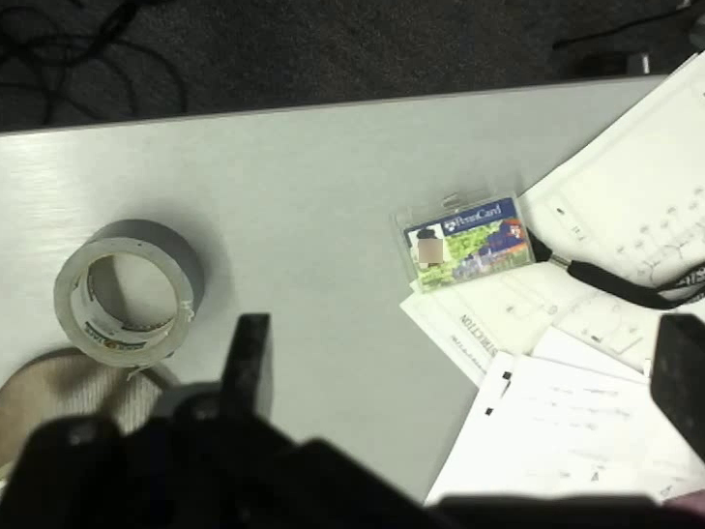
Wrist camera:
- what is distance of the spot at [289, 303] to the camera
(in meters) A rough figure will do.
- 0.57 metres
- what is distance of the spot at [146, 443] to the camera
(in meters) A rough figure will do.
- 0.11 metres
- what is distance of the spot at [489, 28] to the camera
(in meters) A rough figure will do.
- 1.25 metres
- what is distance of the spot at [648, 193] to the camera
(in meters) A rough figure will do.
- 0.56 metres
